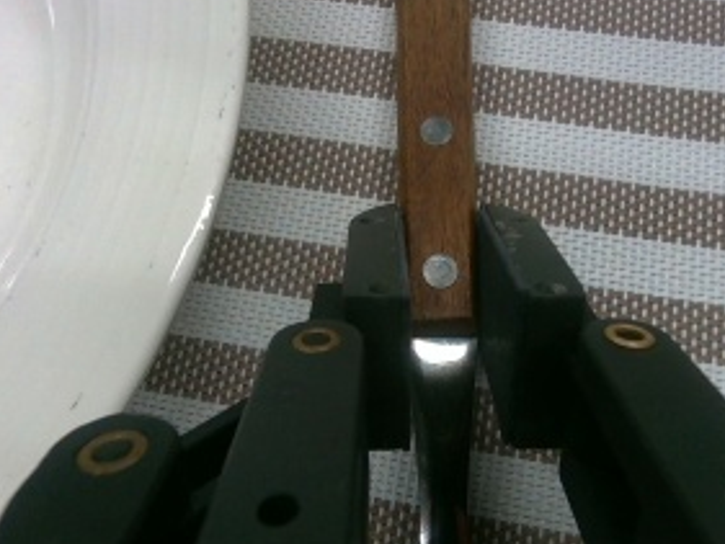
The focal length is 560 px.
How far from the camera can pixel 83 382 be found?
0.078m

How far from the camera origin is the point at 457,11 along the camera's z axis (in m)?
0.098

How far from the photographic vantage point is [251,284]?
0.377ft

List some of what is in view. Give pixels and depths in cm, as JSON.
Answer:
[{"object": "striped mat", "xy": [651, 125], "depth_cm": 11.2}, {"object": "white plate", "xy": [9, 217], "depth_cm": 11.3}]

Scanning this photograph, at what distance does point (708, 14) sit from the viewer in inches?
4.57

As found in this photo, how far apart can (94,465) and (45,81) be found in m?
0.091

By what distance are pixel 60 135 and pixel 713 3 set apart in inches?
5.47

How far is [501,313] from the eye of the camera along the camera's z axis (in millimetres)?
81

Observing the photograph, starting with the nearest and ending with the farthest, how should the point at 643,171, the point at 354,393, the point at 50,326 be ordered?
the point at 354,393 < the point at 50,326 < the point at 643,171

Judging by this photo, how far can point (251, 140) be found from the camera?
0.122m

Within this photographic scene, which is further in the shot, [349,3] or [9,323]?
[349,3]

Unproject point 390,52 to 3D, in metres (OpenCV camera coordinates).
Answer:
(0.006, -0.048, 0.123)

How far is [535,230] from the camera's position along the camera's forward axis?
8.7 cm

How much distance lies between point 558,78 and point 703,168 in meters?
0.035

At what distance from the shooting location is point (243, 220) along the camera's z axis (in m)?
0.118

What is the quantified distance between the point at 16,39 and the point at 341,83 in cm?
6.8

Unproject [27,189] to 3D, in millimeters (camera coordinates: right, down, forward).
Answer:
(-65, -16, 113)

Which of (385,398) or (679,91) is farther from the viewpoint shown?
(679,91)
